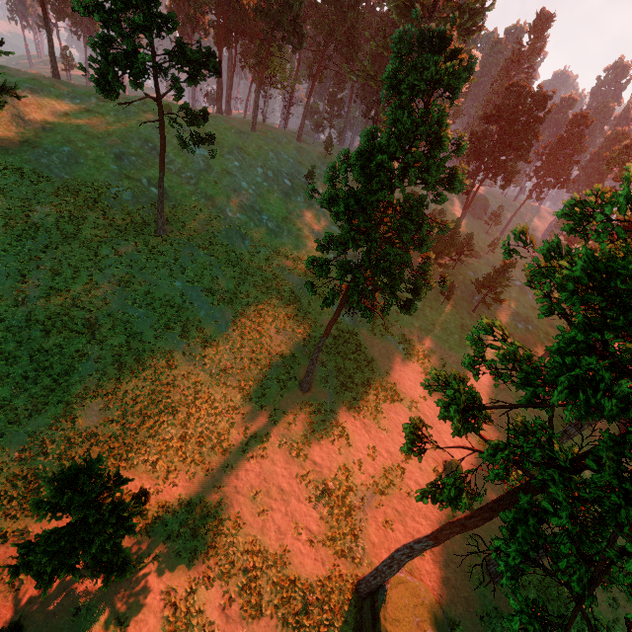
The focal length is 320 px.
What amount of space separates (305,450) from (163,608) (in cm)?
1145

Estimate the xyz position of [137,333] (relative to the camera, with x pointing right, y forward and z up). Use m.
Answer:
(-14.37, 25.47, -1.39)

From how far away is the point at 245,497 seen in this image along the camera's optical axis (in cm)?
2052

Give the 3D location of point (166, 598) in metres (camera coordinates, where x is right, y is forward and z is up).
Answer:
(-7.38, 15.59, -13.95)

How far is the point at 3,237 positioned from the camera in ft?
78.4

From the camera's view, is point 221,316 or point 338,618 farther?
point 221,316

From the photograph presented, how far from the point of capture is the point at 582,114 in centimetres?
5631

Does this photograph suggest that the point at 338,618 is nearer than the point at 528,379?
No

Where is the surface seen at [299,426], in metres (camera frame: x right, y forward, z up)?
(-1.28, 24.84, -8.66)

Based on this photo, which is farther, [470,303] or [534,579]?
[470,303]

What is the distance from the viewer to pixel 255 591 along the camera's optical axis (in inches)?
674

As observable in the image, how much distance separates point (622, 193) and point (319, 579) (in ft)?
73.3

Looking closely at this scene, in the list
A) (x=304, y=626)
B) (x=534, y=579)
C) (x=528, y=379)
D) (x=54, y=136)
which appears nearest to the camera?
(x=528, y=379)

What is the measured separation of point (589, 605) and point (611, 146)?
91.4 metres

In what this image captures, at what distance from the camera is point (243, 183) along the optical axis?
4194 cm

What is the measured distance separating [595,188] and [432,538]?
1492 cm

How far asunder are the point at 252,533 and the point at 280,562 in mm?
2280

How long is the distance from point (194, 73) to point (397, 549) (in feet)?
110

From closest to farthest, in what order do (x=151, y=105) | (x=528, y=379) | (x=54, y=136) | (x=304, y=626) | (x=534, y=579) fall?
1. (x=528, y=379)
2. (x=304, y=626)
3. (x=534, y=579)
4. (x=54, y=136)
5. (x=151, y=105)

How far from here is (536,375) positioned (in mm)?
8773

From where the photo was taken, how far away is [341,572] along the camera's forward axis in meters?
19.0

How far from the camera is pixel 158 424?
21.8 metres

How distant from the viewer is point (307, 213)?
150 ft
